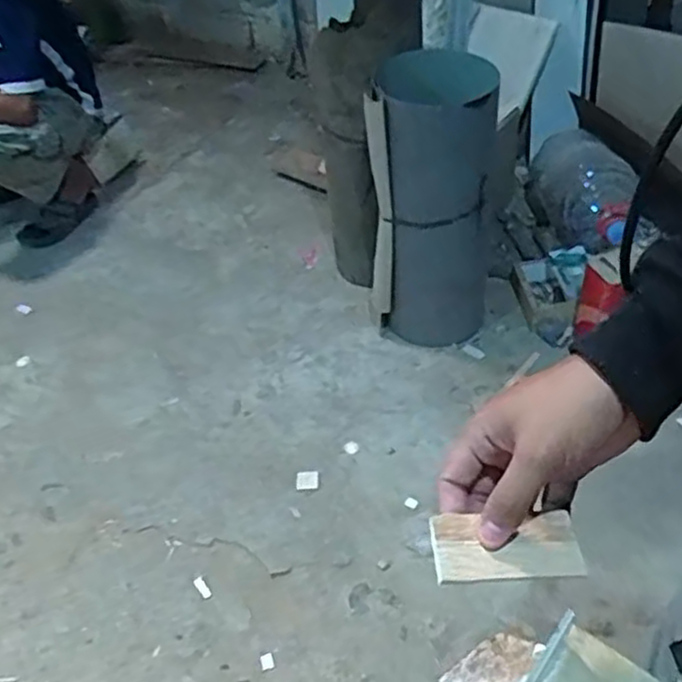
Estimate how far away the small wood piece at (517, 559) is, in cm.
40.3
